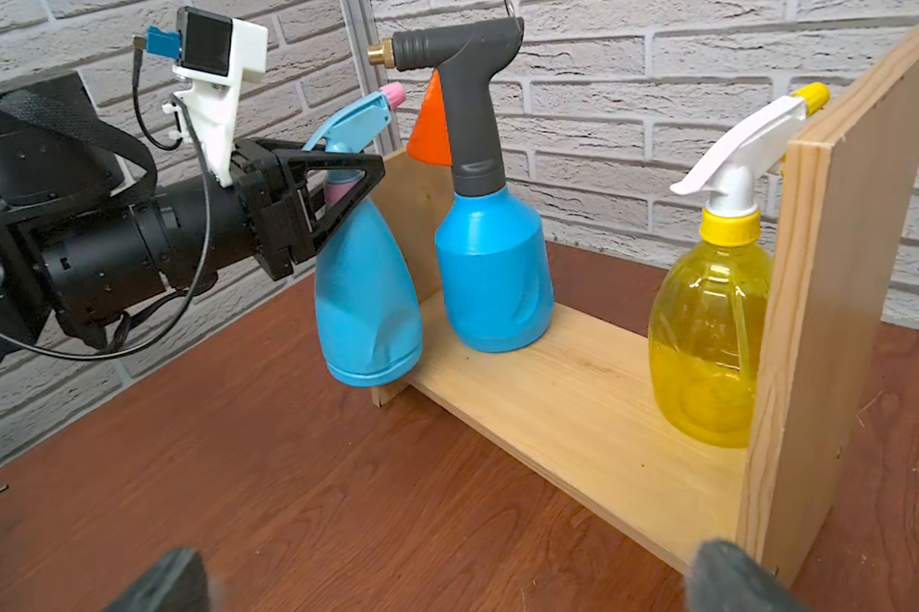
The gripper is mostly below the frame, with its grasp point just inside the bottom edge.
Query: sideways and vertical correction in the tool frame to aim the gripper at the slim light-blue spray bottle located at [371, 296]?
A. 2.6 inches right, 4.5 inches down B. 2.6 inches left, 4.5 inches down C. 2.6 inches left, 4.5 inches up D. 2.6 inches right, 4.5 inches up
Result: B
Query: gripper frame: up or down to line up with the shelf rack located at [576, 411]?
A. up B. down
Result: B
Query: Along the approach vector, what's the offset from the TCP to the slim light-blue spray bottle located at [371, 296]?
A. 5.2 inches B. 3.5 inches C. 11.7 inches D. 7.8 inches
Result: C
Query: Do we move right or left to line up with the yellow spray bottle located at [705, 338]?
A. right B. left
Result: A
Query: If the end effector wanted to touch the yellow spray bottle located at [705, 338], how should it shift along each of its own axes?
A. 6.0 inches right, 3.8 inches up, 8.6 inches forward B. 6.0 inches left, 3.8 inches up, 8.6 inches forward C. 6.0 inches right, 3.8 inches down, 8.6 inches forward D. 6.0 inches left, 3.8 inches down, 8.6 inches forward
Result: C
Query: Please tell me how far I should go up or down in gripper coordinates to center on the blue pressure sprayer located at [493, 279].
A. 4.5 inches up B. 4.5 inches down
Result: B
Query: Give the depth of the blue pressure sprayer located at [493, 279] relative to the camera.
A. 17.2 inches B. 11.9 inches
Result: A
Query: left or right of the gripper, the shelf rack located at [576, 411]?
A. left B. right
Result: B
